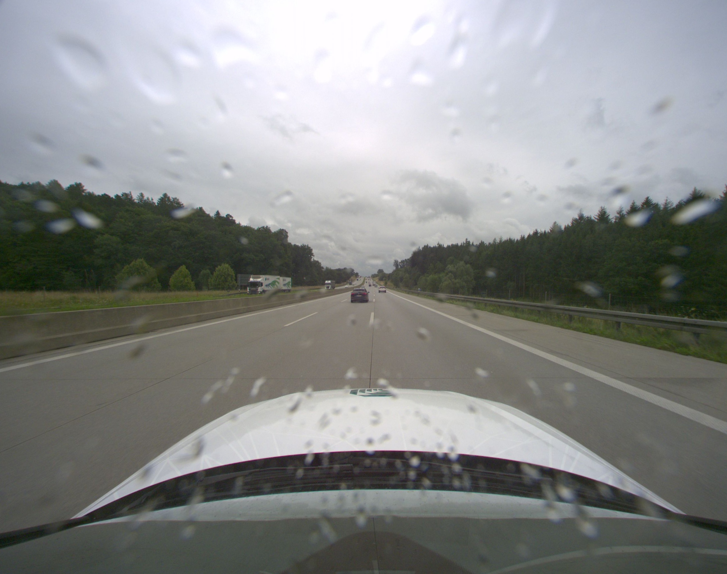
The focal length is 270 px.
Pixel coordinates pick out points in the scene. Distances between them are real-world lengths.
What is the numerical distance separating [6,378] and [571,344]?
11.7m

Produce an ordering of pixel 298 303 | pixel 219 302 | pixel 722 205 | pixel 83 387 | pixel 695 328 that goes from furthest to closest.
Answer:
pixel 722 205 > pixel 298 303 > pixel 219 302 > pixel 695 328 > pixel 83 387

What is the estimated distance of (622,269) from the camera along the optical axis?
207 ft

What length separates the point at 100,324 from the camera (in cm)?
861

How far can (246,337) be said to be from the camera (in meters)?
8.39

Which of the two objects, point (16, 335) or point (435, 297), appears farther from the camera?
point (435, 297)

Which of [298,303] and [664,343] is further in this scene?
[298,303]

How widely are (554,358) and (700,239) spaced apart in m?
88.6

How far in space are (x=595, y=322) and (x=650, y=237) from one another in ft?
264

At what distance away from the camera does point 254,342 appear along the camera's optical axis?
7.59 metres

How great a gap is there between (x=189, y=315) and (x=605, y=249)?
9224cm

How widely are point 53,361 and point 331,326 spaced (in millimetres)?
7236

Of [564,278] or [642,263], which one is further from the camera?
[564,278]

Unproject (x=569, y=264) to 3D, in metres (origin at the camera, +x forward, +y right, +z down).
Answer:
(79.39, 58.60, -6.09)

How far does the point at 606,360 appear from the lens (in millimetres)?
5484

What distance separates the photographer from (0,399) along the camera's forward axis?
12.6 feet

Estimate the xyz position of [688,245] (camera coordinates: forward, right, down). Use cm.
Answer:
(5827, 6863, -844)

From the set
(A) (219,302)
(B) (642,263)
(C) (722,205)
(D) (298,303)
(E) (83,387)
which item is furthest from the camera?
(C) (722,205)

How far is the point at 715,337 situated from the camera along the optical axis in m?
6.42

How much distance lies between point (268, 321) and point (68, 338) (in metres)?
6.33

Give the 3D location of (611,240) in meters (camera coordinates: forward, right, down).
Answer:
(70.11, 62.63, -11.49)

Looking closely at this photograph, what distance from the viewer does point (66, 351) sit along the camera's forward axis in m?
6.92

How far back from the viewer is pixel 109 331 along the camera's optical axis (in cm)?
881
